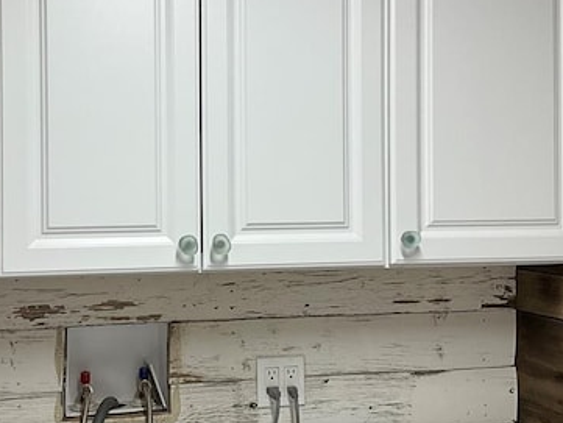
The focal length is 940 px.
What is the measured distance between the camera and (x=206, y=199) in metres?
1.60

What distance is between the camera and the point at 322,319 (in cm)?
199

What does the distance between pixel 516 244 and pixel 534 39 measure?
38 centimetres

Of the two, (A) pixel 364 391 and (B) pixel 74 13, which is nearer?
(B) pixel 74 13

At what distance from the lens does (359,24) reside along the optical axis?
1678 millimetres

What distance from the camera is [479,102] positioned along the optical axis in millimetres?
1756

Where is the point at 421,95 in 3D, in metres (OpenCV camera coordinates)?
(0.25, -0.21, 1.73)

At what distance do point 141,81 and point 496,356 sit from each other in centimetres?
105

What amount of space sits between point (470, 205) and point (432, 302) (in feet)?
1.24

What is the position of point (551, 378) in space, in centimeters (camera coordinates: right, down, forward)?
(56, 35, 202)

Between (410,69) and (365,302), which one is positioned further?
(365,302)

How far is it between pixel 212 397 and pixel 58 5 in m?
0.86

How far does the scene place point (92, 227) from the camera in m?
1.54

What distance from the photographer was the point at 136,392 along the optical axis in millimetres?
1890

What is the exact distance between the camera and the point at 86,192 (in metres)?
1.54

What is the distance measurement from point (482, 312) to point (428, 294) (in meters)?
0.14

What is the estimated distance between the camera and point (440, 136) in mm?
1737

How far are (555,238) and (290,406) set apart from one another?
630mm

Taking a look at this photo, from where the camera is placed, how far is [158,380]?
75.0 inches

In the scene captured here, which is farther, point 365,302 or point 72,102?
point 365,302

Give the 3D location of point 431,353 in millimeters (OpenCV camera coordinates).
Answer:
(322, 306, 2077)
